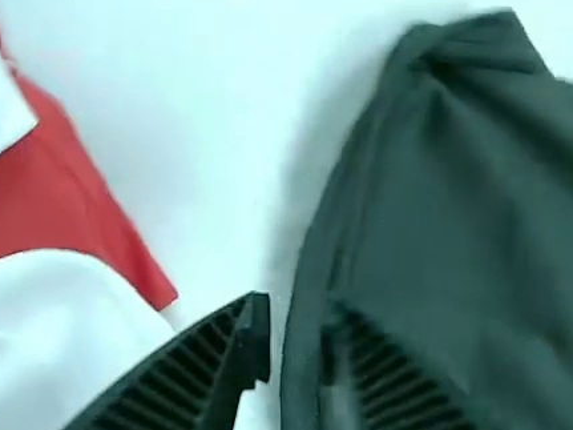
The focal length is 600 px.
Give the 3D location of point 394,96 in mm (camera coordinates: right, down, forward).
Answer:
(37, -40, 205)

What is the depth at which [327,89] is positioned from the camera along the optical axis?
0.217 metres

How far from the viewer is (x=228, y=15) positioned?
222mm

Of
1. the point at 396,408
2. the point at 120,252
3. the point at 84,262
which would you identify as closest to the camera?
the point at 396,408

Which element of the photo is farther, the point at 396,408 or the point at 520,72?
the point at 520,72

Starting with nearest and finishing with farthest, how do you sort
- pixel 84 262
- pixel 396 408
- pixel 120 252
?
pixel 396 408 < pixel 84 262 < pixel 120 252

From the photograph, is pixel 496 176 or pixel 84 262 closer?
pixel 84 262

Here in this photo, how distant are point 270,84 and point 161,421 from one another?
149 mm

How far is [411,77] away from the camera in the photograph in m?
0.208

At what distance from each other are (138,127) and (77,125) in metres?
0.022

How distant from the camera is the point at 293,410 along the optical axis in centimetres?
19.2

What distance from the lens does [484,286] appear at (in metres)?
0.201

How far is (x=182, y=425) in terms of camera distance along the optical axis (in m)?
0.093

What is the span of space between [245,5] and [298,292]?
0.106 meters

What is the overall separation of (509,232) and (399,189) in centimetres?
4.0

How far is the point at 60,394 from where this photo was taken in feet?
0.500

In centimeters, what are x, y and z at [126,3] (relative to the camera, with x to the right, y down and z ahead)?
(-5.9, -7.8, 22.5)

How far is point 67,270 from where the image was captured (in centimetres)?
16.8

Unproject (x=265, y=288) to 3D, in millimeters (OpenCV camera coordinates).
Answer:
(-7, 25, 208)

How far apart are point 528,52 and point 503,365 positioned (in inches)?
4.17

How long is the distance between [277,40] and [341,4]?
0.027 metres

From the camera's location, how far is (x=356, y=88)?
8.52 inches
